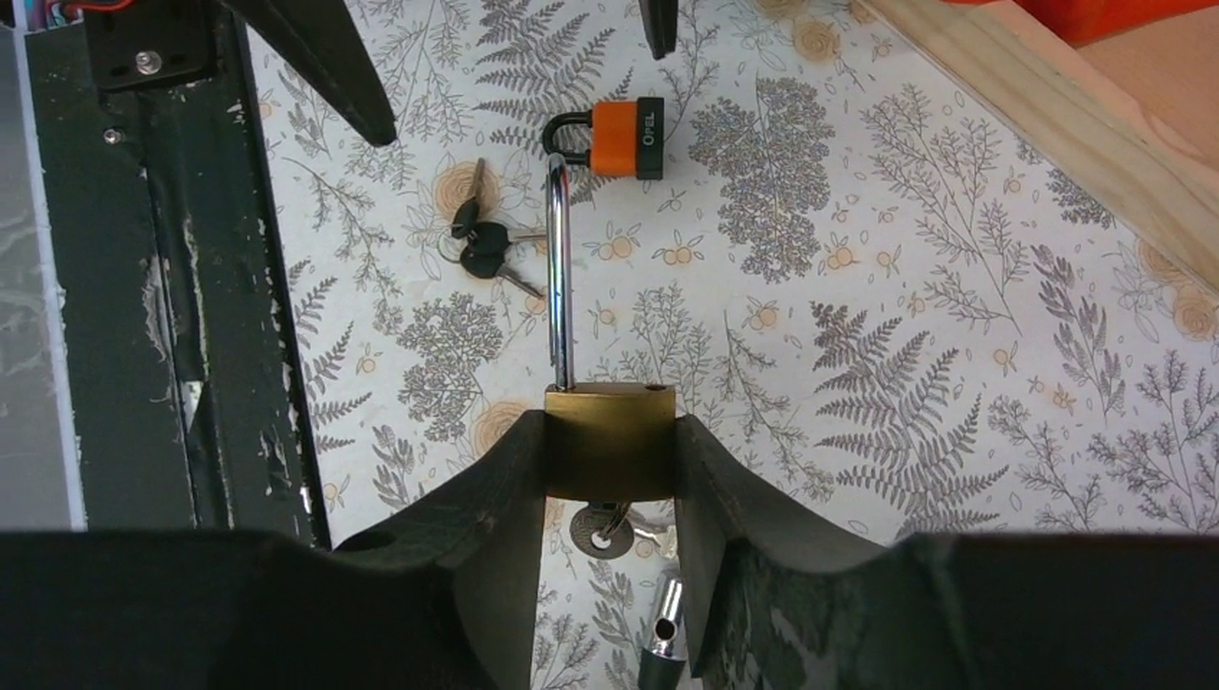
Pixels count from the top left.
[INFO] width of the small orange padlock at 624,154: 1.7 inches.
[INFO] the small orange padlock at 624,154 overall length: 2.9 inches.
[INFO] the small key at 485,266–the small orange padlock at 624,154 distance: 4.1 inches.
